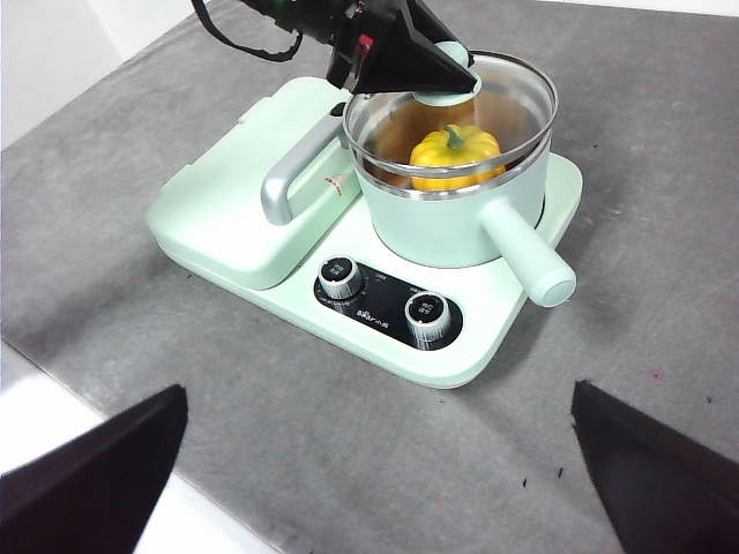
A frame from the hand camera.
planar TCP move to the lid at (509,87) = 0.10 m to the right, 0.06 m up.
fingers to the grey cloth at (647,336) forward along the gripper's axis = 0.27 m.
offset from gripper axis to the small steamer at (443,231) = 0.05 m to the right, 0.04 m down.
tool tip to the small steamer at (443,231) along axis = 0.27 m.
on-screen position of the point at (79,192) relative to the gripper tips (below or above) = Above.
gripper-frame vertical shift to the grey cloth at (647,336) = 0.13 m down.
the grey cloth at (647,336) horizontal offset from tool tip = 0.21 m to the right.
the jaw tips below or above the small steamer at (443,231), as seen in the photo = Below.
